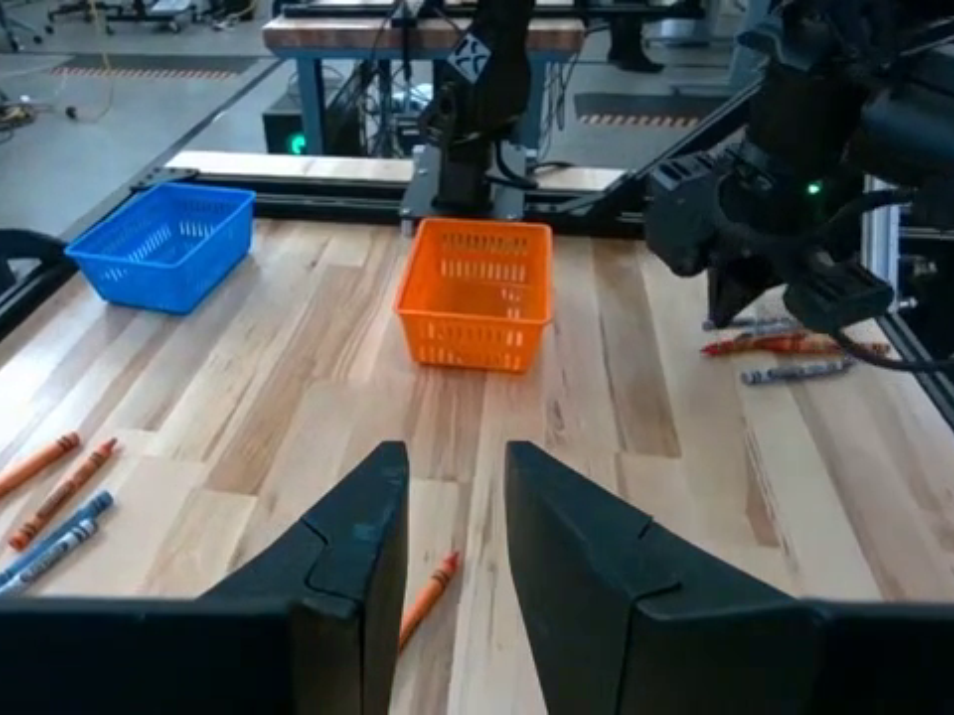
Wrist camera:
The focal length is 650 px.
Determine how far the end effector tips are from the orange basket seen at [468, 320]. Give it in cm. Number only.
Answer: 35.0
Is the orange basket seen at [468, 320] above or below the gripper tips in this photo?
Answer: above
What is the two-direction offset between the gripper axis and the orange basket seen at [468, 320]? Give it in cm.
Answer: 3.4 to the right / 7.2 down
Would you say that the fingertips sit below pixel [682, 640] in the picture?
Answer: no
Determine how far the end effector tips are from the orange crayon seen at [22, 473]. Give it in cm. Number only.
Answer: 40.4
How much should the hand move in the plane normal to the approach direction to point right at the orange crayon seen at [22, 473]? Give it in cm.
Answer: 25.9 to the left / 15.4 down
